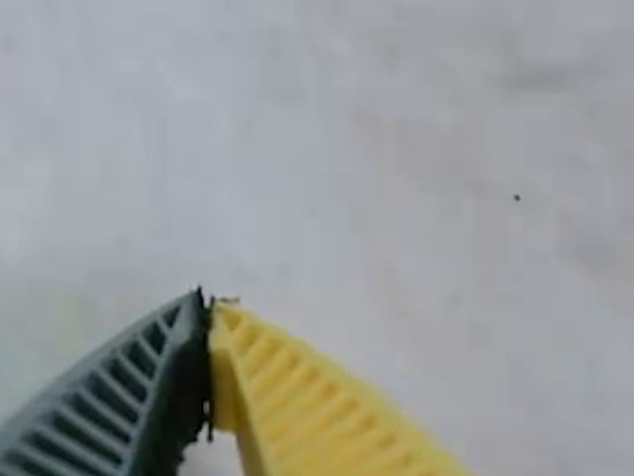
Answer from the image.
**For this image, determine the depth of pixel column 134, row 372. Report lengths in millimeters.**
108 mm.

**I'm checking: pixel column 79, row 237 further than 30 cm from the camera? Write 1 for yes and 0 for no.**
0

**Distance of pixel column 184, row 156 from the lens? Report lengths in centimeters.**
I'd say 15 cm.

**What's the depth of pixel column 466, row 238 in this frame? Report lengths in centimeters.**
Looks like 15 cm.

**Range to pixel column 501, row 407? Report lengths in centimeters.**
I'd estimate 15 cm.

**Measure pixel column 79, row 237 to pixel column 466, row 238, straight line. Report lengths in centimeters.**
About 7 cm.

